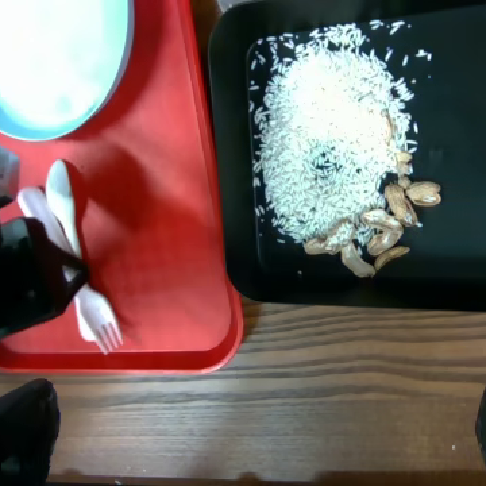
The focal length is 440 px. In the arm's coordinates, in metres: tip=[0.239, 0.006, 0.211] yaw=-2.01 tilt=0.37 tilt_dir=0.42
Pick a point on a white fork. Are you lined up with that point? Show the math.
White fork: pixel (96, 315)
Going straight down, the gripper lands at: (358, 235)
Error right in the picture ~ -0.218 m
Error up in the picture ~ -0.081 m
Picture right, in the arm's axes = (cos(yaw), sin(yaw)) = (cos(-2.01), sin(-2.01)) = (-0.425, -0.905)
Picture up, in the arm's axes = (-sin(yaw), cos(yaw)) = (0.905, -0.425)
Move = error right * picture right + error up * picture up = -0.218 * (-0.425, -0.905) + (-0.081) * (0.905, -0.425) = (0.019, 0.232) m
Goal = tip + move = (0.239, 0.006) + (0.019, 0.232) = (0.258, 0.238) m
Distance to move = sqrt(0.019**2 + 0.232**2) = 0.233 m
Lined up (within 0.02 m)? 0.233 >= 0.02, so no
